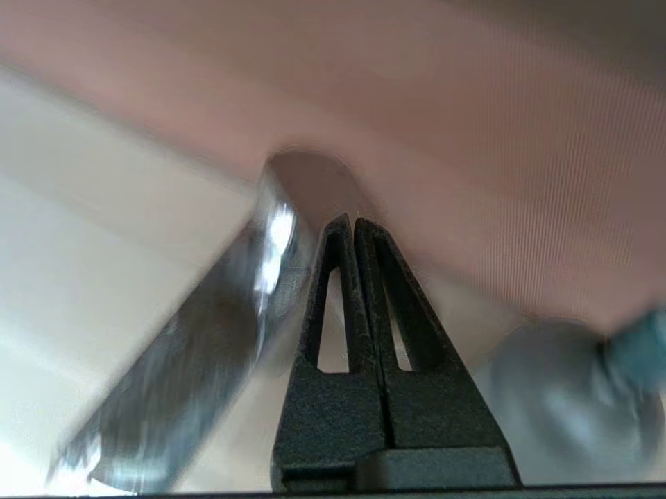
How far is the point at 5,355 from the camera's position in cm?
25.8

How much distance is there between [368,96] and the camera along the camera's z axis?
228mm

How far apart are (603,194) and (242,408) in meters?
0.222

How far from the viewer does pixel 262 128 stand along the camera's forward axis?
0.266 m

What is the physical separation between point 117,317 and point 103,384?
0.046m

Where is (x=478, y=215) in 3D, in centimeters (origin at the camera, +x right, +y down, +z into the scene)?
(8.1, -1.9, 25.1)

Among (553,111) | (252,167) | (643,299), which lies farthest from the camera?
(252,167)

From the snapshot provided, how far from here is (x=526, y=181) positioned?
22.7 cm

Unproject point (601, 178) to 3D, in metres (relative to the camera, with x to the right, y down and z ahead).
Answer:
(0.128, -0.034, 0.214)

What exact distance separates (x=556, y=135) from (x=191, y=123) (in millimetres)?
210

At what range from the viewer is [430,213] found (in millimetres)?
262

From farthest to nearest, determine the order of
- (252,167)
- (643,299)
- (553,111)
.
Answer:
(252,167) → (643,299) → (553,111)

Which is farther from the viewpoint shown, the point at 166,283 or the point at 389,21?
the point at 166,283

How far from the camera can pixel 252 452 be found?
0.240 meters

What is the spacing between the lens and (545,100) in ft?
0.674

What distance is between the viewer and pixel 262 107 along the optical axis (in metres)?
0.256

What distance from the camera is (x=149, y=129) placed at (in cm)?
29.7

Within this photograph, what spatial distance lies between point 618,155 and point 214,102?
0.217 m

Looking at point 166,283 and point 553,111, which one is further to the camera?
point 166,283

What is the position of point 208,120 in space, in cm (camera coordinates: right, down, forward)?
(-7.8, -8.0, 27.6)

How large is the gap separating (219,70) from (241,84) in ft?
0.047

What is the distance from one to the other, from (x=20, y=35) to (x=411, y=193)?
0.907ft

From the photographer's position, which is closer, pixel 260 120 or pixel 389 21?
pixel 389 21
